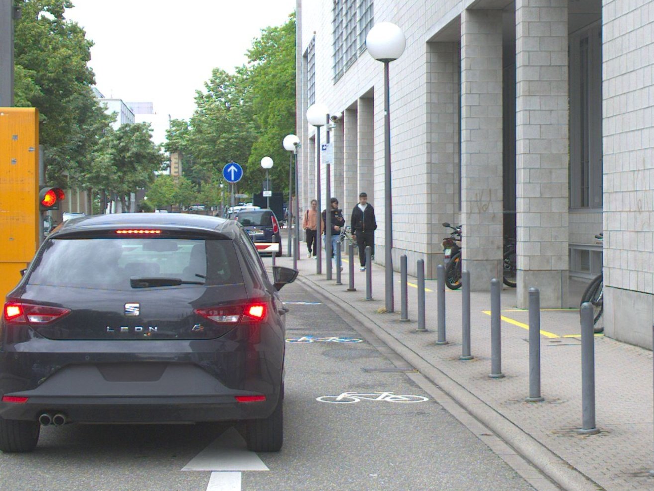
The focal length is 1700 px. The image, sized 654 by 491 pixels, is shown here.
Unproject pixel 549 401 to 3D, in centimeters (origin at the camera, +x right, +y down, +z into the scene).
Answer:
(165, 114, 1263)

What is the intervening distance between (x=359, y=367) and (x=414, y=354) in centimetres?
128

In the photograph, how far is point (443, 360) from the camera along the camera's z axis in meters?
16.5

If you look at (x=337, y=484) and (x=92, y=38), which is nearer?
(x=337, y=484)

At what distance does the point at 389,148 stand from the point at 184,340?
116ft

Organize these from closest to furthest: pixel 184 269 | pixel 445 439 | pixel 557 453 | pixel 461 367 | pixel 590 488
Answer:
pixel 590 488 < pixel 184 269 < pixel 557 453 < pixel 445 439 < pixel 461 367

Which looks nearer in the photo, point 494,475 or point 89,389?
point 89,389

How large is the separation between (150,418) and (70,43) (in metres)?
49.7

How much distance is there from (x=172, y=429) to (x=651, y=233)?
839cm

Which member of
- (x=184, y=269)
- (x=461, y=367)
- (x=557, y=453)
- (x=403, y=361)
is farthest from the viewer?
(x=403, y=361)

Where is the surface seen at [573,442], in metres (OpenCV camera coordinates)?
(1.56, 1.24, 10.74)

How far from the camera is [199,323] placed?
9.58 meters

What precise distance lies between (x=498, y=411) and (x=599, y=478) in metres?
3.21

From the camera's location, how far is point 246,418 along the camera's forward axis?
966 centimetres

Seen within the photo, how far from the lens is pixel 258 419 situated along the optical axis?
965 cm

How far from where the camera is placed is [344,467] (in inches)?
395

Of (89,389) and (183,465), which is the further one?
(183,465)

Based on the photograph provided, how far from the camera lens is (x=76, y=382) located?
9.55 metres

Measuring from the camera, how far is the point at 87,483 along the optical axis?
9.43 meters

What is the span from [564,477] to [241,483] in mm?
1790

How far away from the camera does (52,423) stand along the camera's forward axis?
9569mm

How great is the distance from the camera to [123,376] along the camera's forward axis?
9.50m

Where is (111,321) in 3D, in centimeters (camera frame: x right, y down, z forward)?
(-120, 42, 955)
